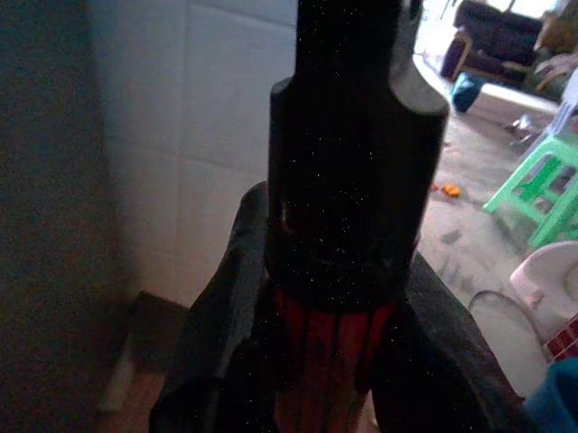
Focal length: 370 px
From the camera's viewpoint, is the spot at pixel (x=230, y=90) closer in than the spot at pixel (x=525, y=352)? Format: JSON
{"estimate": true}
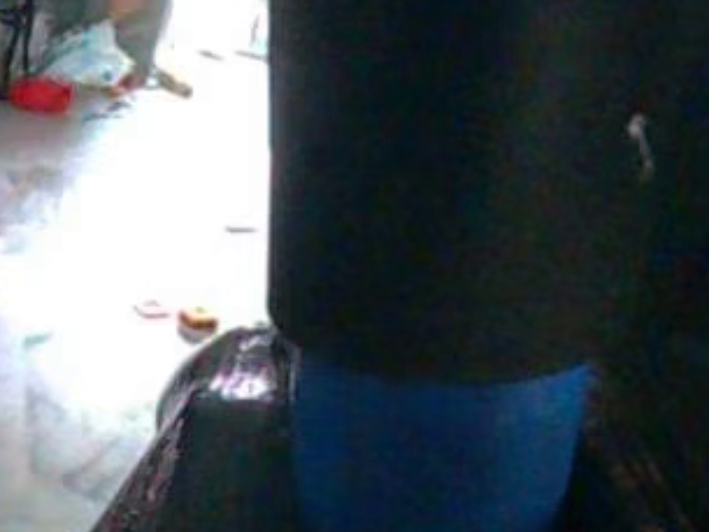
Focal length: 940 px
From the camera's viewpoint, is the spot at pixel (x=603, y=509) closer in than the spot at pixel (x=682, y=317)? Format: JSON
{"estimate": true}
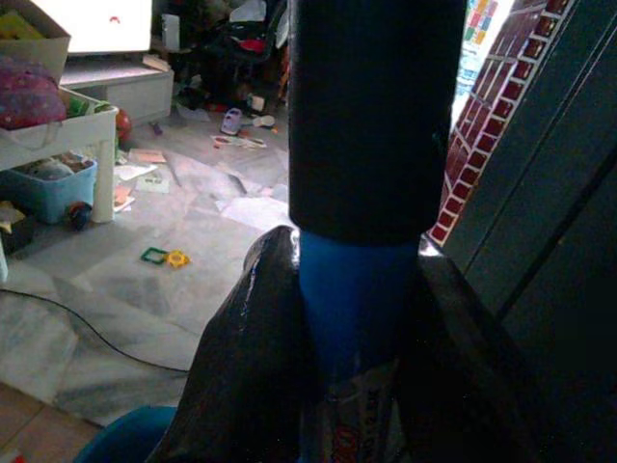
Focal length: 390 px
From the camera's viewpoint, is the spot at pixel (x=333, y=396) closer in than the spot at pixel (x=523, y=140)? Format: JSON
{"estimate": true}
